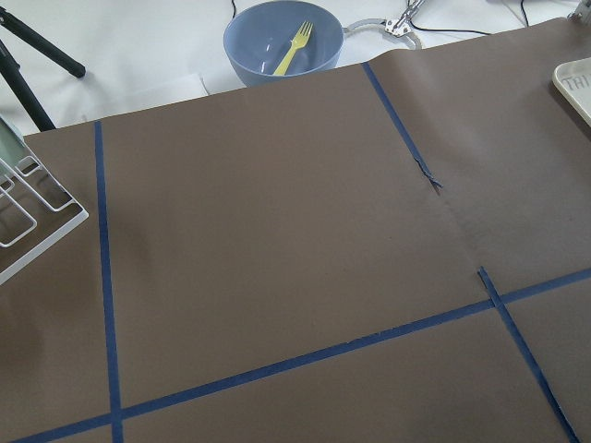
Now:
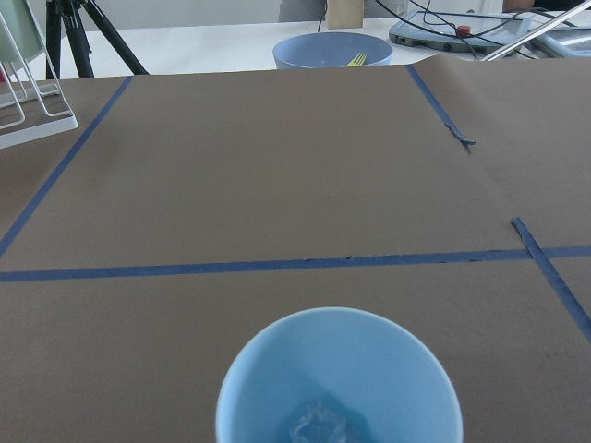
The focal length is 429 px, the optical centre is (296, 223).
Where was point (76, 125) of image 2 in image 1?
[86, 215]
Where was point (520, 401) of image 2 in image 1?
[498, 428]
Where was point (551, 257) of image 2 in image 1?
[507, 302]
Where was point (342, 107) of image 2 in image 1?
[322, 144]
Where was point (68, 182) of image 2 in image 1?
[123, 294]
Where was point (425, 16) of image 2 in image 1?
out of view
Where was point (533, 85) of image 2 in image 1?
[476, 83]
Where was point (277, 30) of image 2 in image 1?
out of view
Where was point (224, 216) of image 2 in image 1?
[273, 309]
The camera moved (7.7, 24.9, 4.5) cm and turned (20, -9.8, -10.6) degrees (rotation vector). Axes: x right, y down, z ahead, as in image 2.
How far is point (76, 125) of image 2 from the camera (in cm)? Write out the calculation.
Same point in image 1: (86, 215)
Lens distortion: small
Corrected for the turn = (86, 215) rotated by (-20, 9.8, 10.6) degrees = (156, 333)
Shift in y = 333 - 125 = 208 px
Pixels from centre = 333 - 223 = 110 px
Depth = (focal length · move down - pixels from centre · move ahead) / shift = (429 · 24.9 - 110 · 4.5) / 208 = (10682.1 - 495) / 208 = 10187.1 / 208 = 49.0 cm
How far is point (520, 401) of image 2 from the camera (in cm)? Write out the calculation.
Same point in image 1: (498, 428)
Lens distortion: small
Corrected for the turn = (498, 428) rotated by (-20, 9.8, 10.6) degrees = (606, 771)
Shift in y = 771 - 401 = 370 px
Pixels from centre = 771 - 223 = 548 px
Depth = (focal length · move down - pixels from centre · move ahead) / shift = (429 · 24.9 - 548 · 4.5) / 370 = (10682.1 - 2466) / 370 = 8216.1 / 370 = 22.2 cm
